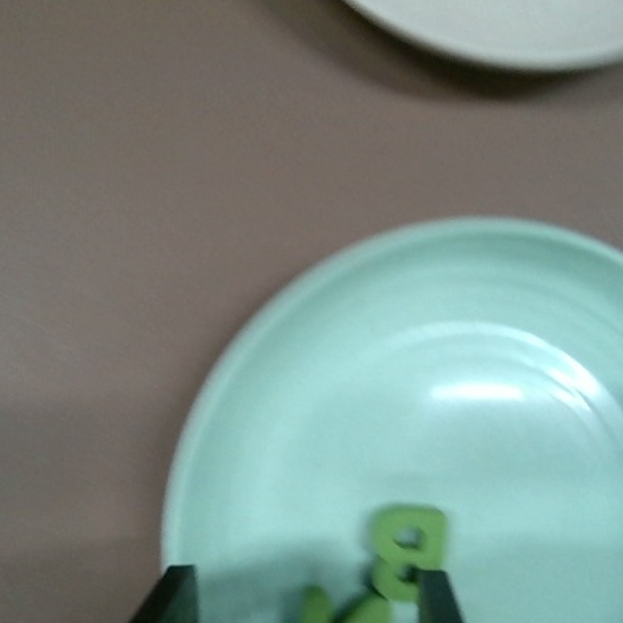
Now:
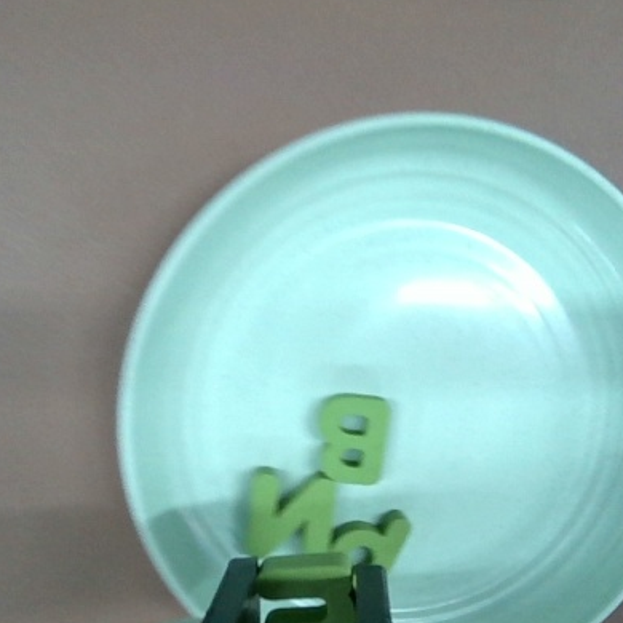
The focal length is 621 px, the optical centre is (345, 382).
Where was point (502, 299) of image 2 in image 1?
[556, 399]
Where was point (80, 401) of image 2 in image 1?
[123, 519]
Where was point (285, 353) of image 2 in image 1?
[334, 463]
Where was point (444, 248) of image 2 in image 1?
[494, 350]
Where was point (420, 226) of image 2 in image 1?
[468, 328]
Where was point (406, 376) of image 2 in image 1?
[461, 483]
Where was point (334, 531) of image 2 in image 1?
out of view
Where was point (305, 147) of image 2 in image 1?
[353, 257]
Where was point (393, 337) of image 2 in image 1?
[446, 443]
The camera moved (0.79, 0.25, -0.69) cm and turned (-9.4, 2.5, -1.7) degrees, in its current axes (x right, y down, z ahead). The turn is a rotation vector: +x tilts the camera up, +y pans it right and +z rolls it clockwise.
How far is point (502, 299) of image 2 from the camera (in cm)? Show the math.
Match in image 1: (556, 399)
Lens distortion: small
Corrected for the turn = (556, 399) rotated by (9.4, -2.5, 1.7) degrees = (529, 303)
Parallax in x = 529 - 502 = 27 px
Pixels from centre = 529 - 345 = 184 px
Depth = (focal length * move right - pixels from centre * move ahead) / parallax = (621 * 0.79 - 184 * (-0.69)) / 27 = (490.59 - (-126.96)) / 27 = 617.55 / 27 = 22.9 cm
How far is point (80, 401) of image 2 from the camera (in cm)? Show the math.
Match in image 1: (123, 519)
Lens distortion: small
Corrected for the turn = (123, 519) rotated by (9.4, -2.5, 1.7) degrees = (95, 409)
Parallax in x = 95 - 80 = 15 px
Pixels from centre = 95 - 345 = -250 px
Depth = (focal length * move right - pixels from centre * move ahead) / parallax = (621 * 0.79 - (-250) * (-0.69)) / 15 = (490.59 - 172.5) / 15 = 318.09 / 15 = 21.2 cm
